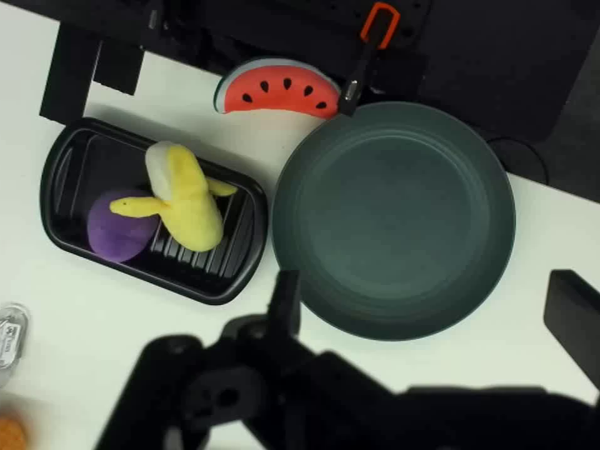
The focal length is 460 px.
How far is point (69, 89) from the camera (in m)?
0.52
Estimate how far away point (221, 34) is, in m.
0.48
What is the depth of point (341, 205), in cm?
50.4
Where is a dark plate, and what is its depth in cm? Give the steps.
Location: (393, 219)
Opposite edges: (329, 120), (459, 321)
Span in pixels = √((459 - 329)² + (321 - 120)²) = 239 px
Actual span ≈ 25.3 cm
Depth = focal length · actual span / span in pixels = 460 · 25.3 / 239 = 48.7 cm
